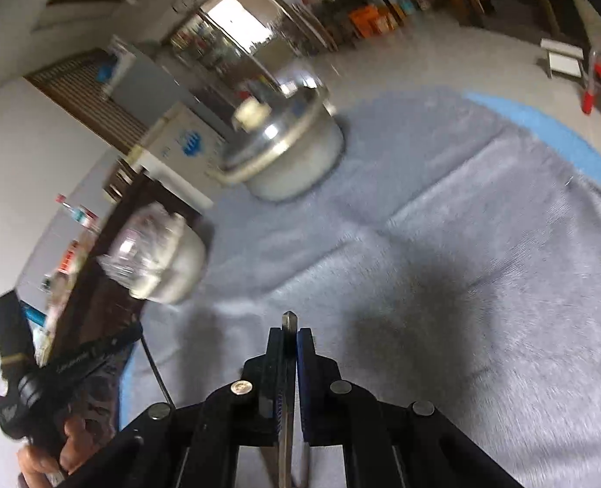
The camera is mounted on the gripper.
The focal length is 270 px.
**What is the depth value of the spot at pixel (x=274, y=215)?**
around 16 inches

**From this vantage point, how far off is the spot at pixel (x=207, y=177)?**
around 72 inches

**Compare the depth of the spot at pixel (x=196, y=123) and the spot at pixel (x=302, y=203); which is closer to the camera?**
the spot at pixel (x=302, y=203)

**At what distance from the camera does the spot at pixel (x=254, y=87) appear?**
around 140 inches

